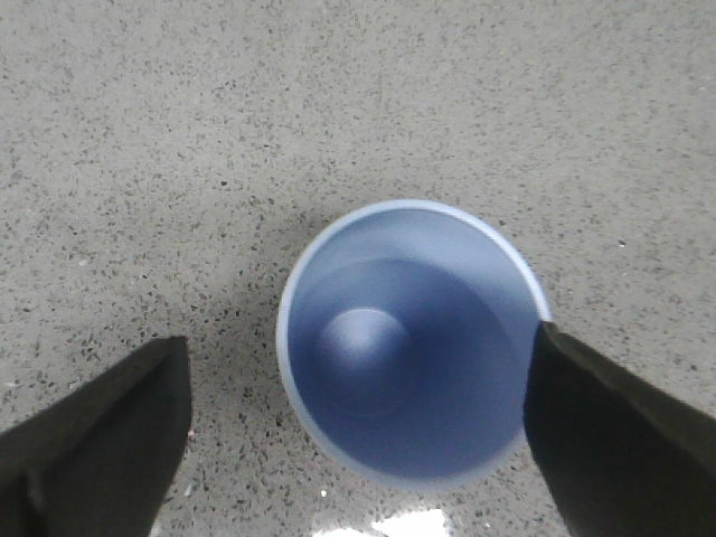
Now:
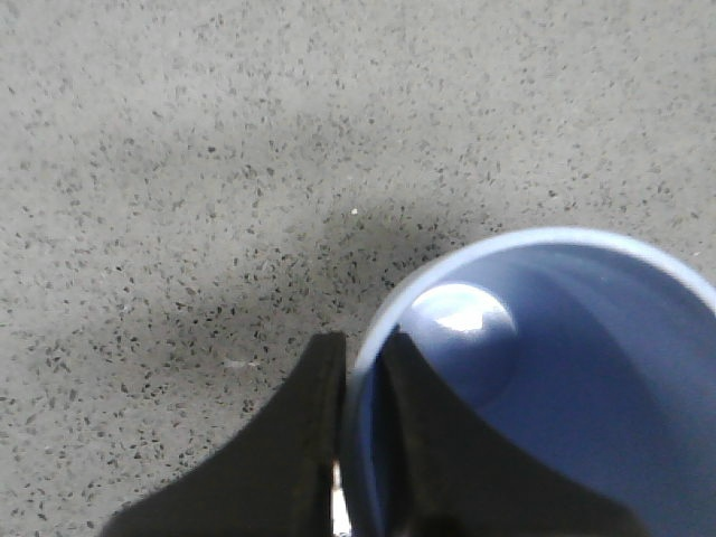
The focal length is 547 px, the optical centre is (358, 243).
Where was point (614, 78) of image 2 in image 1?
[553, 131]
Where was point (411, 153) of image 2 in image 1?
[386, 188]
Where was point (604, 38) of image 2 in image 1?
[545, 100]
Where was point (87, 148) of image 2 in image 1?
[123, 180]
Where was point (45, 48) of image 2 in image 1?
[92, 101]
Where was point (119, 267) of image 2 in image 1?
[145, 276]
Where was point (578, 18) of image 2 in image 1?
[524, 84]
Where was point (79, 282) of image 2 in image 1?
[113, 287]
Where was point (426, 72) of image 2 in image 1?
[400, 124]
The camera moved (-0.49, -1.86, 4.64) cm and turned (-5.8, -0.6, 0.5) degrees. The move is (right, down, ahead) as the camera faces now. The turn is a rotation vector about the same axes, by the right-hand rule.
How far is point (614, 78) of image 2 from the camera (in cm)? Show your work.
In image 1: (553, 131)
Lens distortion: small
With the camera's turn undone = (553, 131) rotated by (5.8, 0.6, -0.5) degrees = (564, 70)
Disparity in x = 564 - 614 = -50 px
Pixels from centre = 564 - 358 = 206 px
Depth = (focal length × move right - pixels from centre × move ahead) / disparity = (547 × (-0.49) - 206 × 4.64) / (-50) = (-268.03 - 955.84) / (-50) = -1223.87 / (-50) = 24.5 cm
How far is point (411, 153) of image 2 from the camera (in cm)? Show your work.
In image 1: (386, 188)
Lens distortion: small
With the camera's turn undone = (386, 188) rotated by (5.8, 0.6, -0.5) degrees = (391, 131)
Disparity in y = 131 - 153 = -22 px
Pixels from centre = 131 - 243 = -112 px
Depth = (focal length × move down - pixels from centre × move ahead) / disparity = (547 × (-1.86) - (-112) × 4.64) / (-22) = (-1017.42 - (-519.68)) / (-22) = -497.74 / (-22) = 22.6 cm
